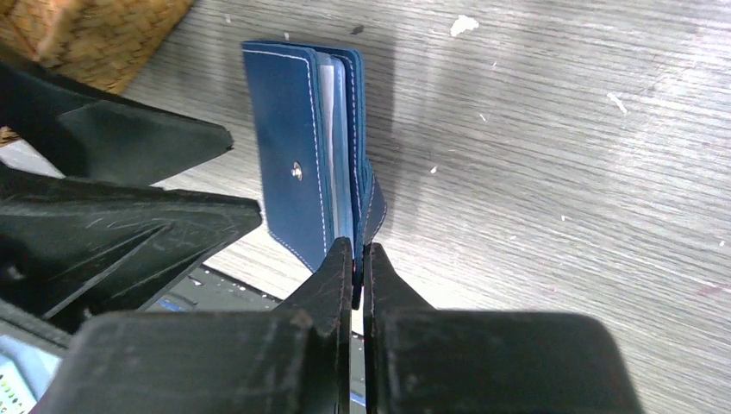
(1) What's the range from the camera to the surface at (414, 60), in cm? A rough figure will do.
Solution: Maybe 16 centimetres.
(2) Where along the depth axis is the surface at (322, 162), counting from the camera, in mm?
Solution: About 146 millimetres from the camera.
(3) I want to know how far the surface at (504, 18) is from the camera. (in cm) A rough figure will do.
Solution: Approximately 14 centimetres.
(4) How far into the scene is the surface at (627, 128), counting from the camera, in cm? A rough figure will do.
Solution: Maybe 14 centimetres.
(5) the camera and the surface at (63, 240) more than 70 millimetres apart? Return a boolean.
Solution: True
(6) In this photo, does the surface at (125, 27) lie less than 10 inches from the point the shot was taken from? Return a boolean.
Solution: True
